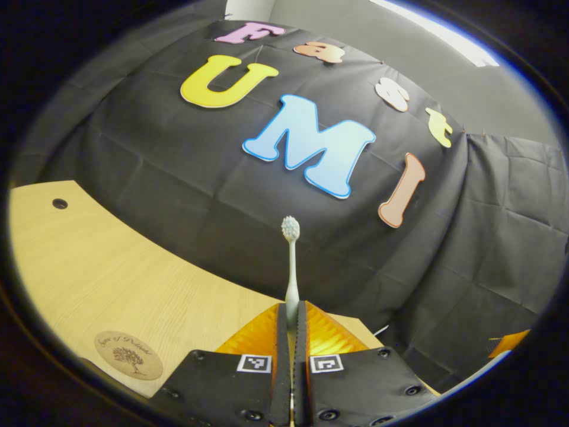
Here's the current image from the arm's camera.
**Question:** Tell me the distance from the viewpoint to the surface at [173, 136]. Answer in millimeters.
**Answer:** 545 mm.

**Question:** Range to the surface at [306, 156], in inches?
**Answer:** 25.7 in.

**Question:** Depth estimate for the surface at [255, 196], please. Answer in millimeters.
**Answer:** 638 mm.

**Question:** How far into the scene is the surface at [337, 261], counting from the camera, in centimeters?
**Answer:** 68.7 cm.

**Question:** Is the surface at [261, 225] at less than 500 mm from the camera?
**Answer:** Nope.

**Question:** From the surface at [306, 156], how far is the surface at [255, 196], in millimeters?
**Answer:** 244 mm.

